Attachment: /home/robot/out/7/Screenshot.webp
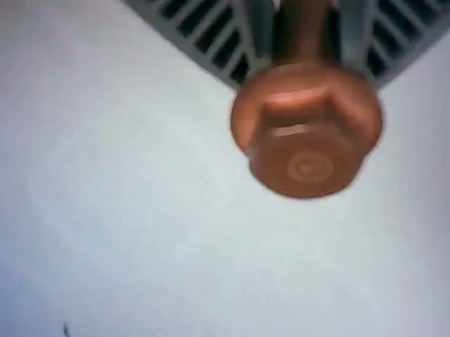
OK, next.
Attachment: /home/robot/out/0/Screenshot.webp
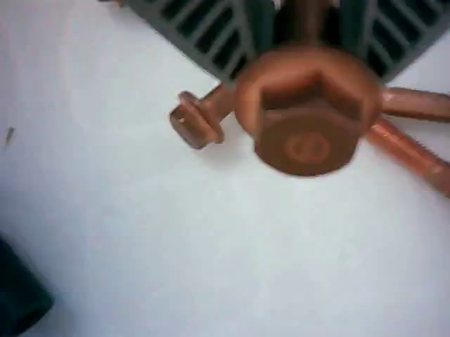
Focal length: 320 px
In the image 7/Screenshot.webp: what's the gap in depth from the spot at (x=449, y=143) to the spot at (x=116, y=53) The spot at (x=116, y=53) is more remote from the camera than the spot at (x=449, y=143) by 37mm.
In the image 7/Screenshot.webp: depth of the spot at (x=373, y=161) The camera sees the spot at (x=373, y=161) at a depth of 226mm.
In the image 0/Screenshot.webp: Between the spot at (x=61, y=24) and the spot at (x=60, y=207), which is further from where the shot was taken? Of the spot at (x=60, y=207) and the spot at (x=61, y=24), the one farther from the camera is the spot at (x=60, y=207).
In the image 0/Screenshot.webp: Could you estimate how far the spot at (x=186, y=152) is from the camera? Looking through the camera, the spot at (x=186, y=152) is about 243mm away.
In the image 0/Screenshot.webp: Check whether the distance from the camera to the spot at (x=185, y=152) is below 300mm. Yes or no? Yes.
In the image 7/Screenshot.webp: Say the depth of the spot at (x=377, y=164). The distance between the lens and the spot at (x=377, y=164) is 226mm.
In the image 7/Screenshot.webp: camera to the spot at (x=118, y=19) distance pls Seen from the camera, the spot at (x=118, y=19) lies at a depth of 241mm.
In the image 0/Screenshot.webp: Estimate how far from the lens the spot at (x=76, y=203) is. Seen from the camera, the spot at (x=76, y=203) lies at a depth of 269mm.
